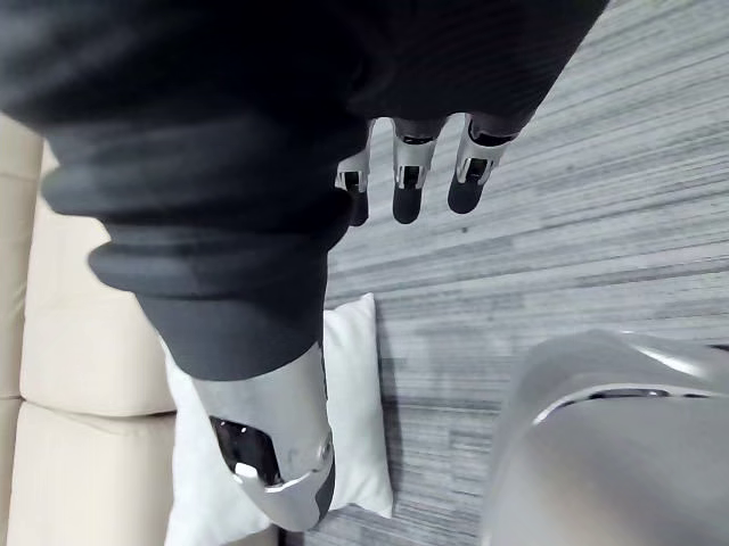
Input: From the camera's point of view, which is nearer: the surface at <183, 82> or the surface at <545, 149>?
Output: The surface at <183, 82>.
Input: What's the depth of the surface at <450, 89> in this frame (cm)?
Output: 6.5 cm.
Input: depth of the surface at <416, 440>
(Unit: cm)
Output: 57.7 cm.
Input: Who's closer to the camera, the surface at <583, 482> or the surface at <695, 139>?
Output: The surface at <583, 482>.
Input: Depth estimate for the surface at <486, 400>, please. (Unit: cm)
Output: 53.4 cm.
